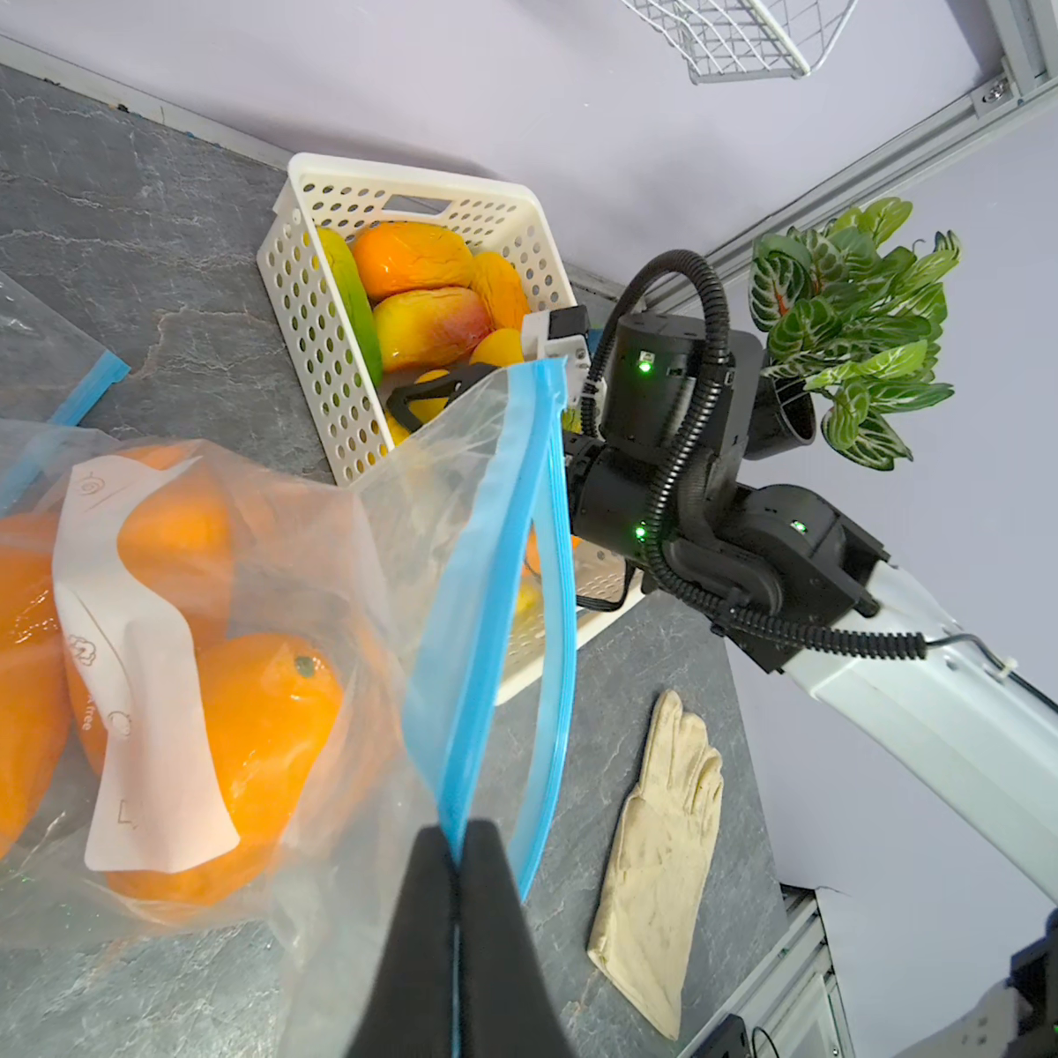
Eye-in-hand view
[request] In this image, is the mango at x=407, y=255 narrower than 8 cm? Yes or no?
[reply] yes
[request] In three-dimensional space, how far apart are the white perforated basket at x=342, y=192 and the mango at x=407, y=255? No need to be exact.
[reply] approximately 6 cm
